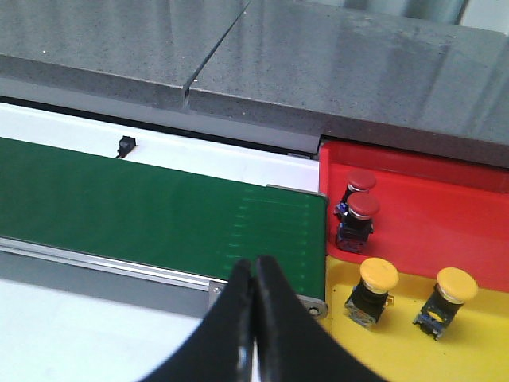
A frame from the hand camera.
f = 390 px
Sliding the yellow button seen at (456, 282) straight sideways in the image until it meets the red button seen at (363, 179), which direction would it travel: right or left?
left
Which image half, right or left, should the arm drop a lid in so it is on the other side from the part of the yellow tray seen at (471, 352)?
left
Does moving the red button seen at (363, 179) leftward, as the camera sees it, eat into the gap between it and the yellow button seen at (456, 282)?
no
